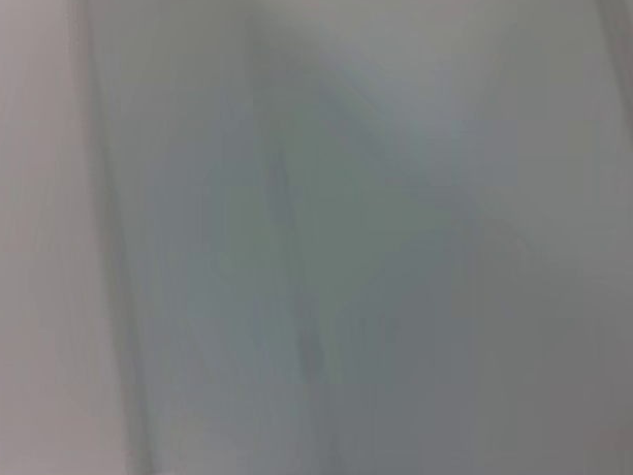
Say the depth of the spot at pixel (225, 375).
Roughly 65.0 cm from the viewpoint.
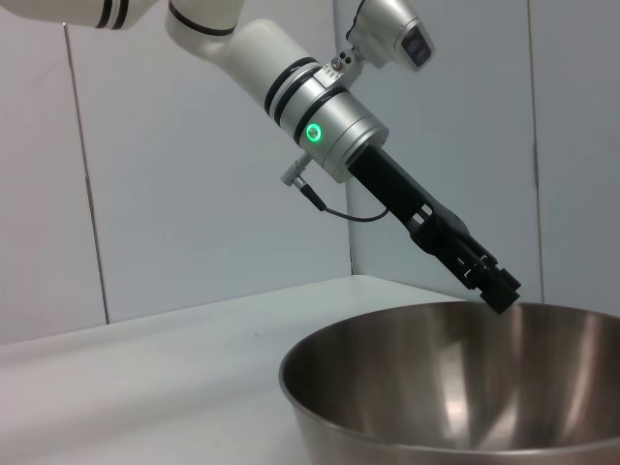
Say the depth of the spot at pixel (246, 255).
Roughly 94.9 cm from the viewpoint.
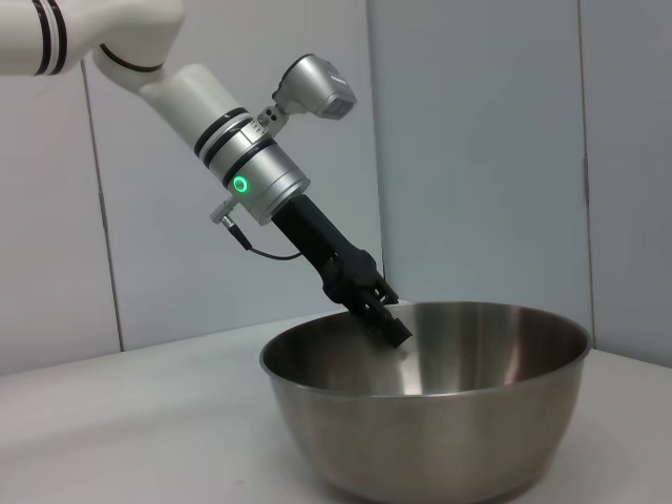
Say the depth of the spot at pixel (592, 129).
Roughly 65.1 cm from the viewpoint.
